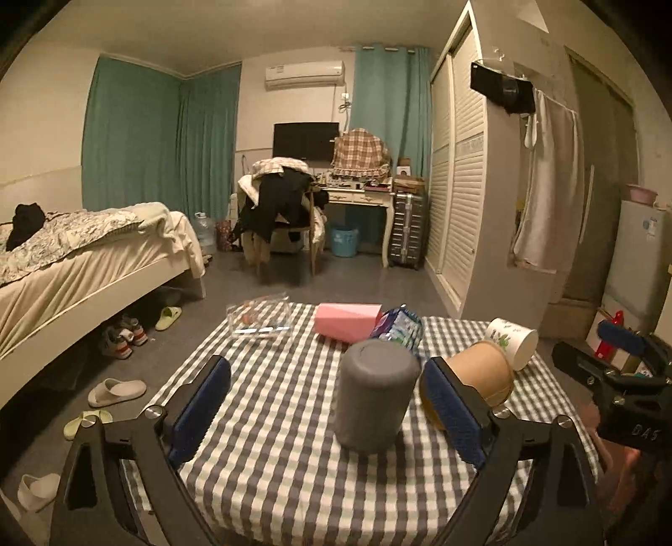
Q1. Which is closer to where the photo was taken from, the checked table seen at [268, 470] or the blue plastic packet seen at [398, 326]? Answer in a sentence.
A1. Between the blue plastic packet seen at [398, 326] and the checked table seen at [268, 470], the nearer to the camera turns out to be the checked table.

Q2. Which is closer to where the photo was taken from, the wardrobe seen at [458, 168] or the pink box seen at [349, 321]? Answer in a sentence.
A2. Between the pink box seen at [349, 321] and the wardrobe seen at [458, 168], the nearer to the camera turns out to be the pink box.

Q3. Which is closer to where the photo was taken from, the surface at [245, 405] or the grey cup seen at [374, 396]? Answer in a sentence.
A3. Between the grey cup seen at [374, 396] and the surface at [245, 405], the nearer to the camera turns out to be the grey cup seen at [374, 396].

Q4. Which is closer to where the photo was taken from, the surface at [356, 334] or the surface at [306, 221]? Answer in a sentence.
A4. Between the surface at [306, 221] and the surface at [356, 334], the nearer to the camera turns out to be the surface at [356, 334].

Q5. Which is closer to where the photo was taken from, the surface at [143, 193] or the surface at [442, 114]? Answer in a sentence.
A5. Between the surface at [442, 114] and the surface at [143, 193], the nearer to the camera turns out to be the surface at [442, 114].

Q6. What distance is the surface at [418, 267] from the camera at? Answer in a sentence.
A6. The estimated depth of the surface at [418, 267] from the camera is 239.4 centimeters.

